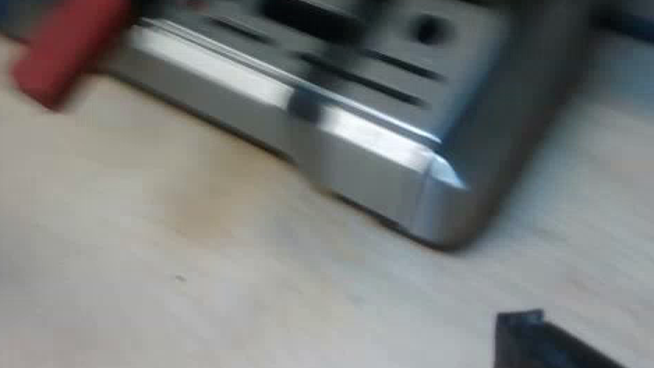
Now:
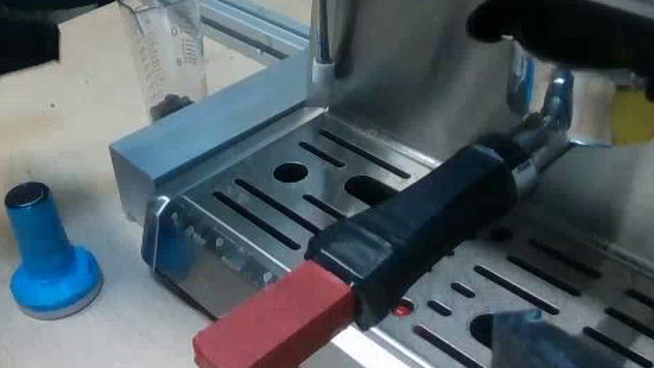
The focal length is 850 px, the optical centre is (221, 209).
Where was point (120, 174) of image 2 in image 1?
out of view
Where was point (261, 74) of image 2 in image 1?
out of view
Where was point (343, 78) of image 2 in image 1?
out of view
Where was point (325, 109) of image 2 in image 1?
out of view
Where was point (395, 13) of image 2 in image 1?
out of view
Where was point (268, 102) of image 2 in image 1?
out of view
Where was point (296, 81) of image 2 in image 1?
out of view
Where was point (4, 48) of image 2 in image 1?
out of view
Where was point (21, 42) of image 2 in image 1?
out of view
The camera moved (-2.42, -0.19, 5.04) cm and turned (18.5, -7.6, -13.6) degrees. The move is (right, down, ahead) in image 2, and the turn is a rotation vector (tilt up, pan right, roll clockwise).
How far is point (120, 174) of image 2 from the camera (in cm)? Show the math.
In image 1: out of view, so can't triangulate
Estimated depth: about 51.8 cm
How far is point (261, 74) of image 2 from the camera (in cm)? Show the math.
In image 1: out of view, so can't triangulate
Estimated depth: about 56.0 cm
